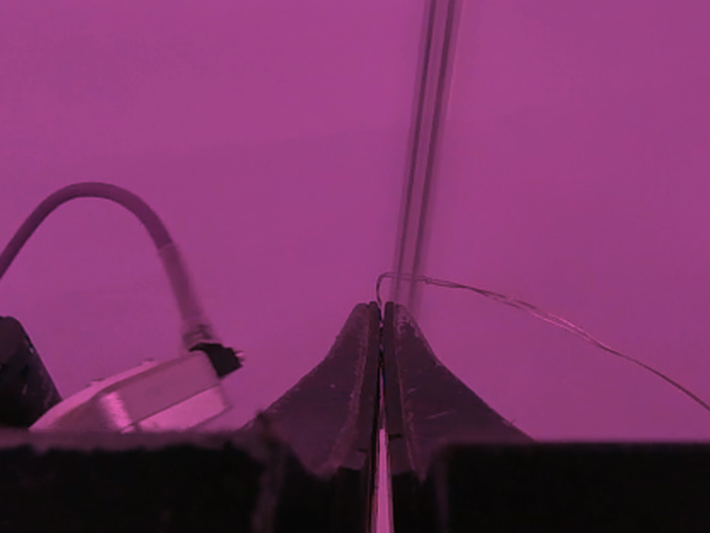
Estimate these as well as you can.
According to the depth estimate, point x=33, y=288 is 63.8 centimeters from the camera.
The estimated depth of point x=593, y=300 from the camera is 66.7 centimeters.
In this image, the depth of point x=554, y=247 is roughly 69.5 centimeters.
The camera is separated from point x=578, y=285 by 68.0 centimeters.
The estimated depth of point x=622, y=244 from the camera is 62.5 centimeters.
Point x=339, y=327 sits 88.7 centimeters from the camera.
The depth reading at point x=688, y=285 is 57.8 centimeters.
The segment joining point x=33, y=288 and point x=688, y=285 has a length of 60.2 centimeters.
